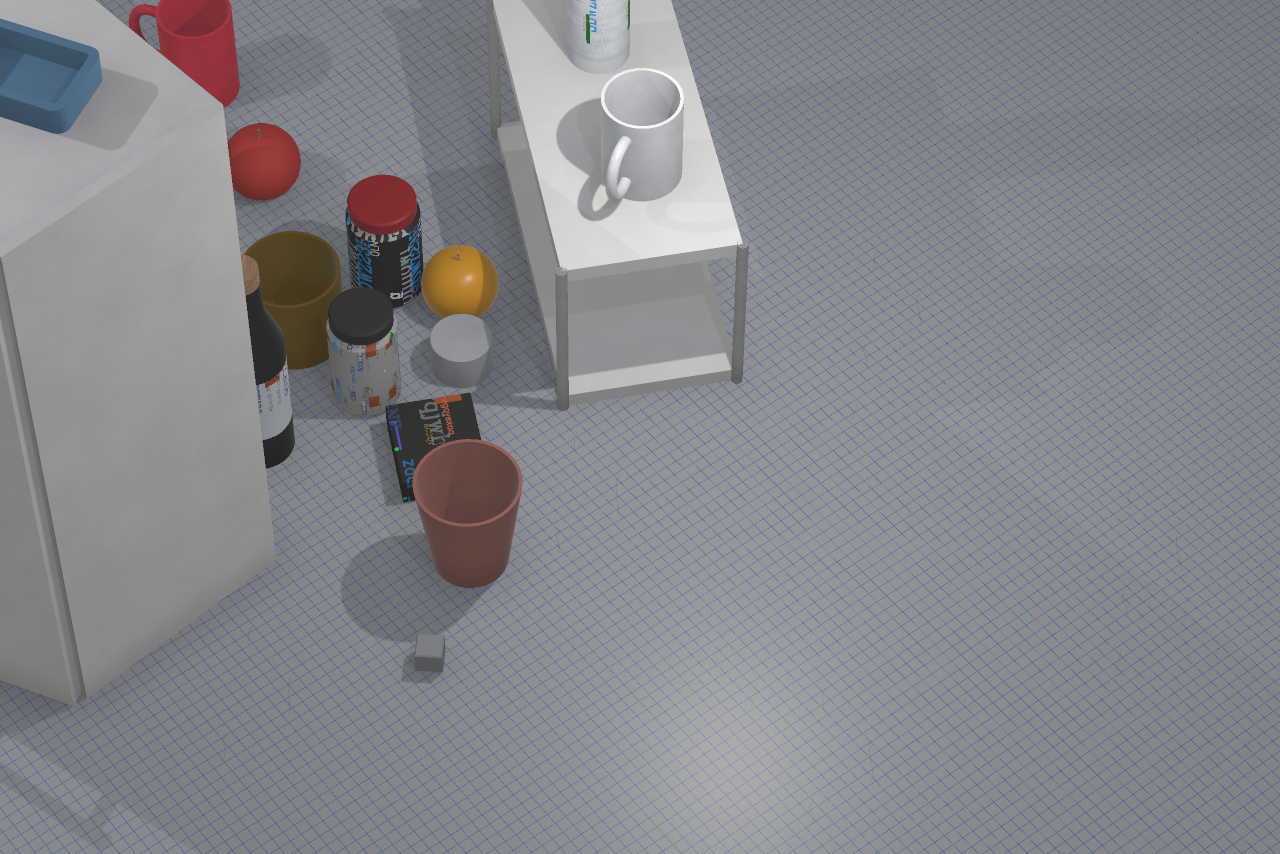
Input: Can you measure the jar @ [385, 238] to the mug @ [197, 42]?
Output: The distance is about 0.30 m.
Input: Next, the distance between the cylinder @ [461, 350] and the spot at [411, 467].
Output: Straight line: 0.13 m.
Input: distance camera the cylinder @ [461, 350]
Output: Roughly 3.24 m from the viewpoint.
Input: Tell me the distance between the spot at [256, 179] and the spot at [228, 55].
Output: Looks like 0.14 m.
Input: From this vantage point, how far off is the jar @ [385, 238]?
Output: Roughly 3.24 m from the viewpoint.
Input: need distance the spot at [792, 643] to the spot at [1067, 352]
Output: Somewhere around 0.40 m.
